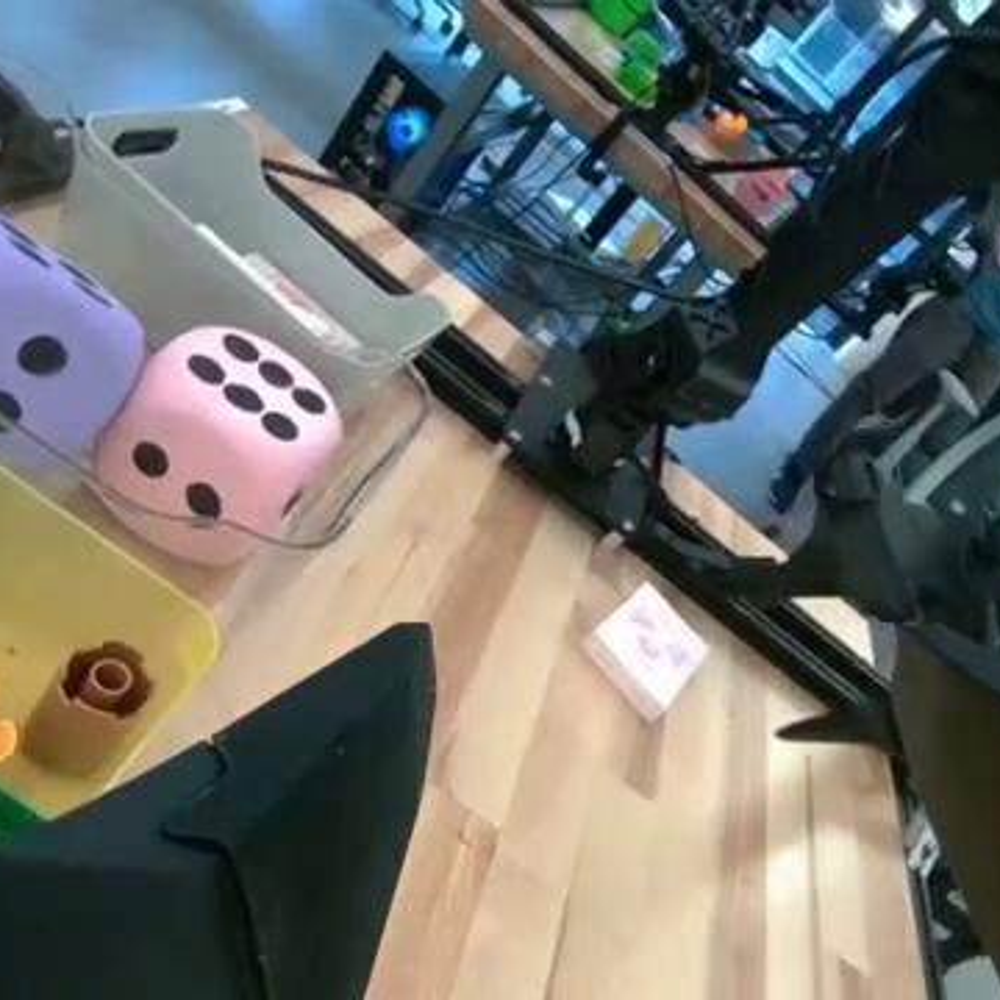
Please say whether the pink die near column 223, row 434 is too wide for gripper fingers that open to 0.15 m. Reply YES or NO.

NO

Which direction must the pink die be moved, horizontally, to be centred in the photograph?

right

